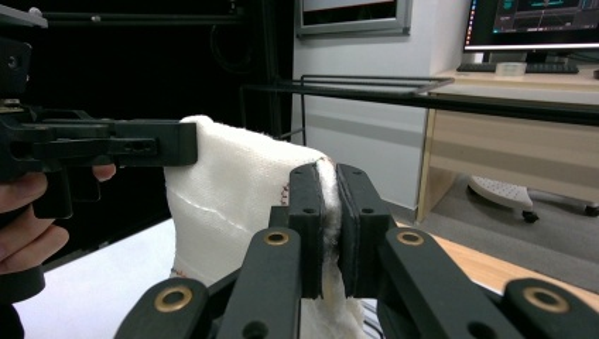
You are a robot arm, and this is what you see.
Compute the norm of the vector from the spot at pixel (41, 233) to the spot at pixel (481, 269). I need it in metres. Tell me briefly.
Just about 0.51m.

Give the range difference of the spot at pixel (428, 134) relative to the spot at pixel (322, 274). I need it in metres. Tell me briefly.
Just about 1.33m.

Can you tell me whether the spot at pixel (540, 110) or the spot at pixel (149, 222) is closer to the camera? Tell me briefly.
Should be the spot at pixel (540, 110).

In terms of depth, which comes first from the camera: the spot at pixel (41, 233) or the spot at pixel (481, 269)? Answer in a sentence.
The spot at pixel (41, 233) is closer to the camera.

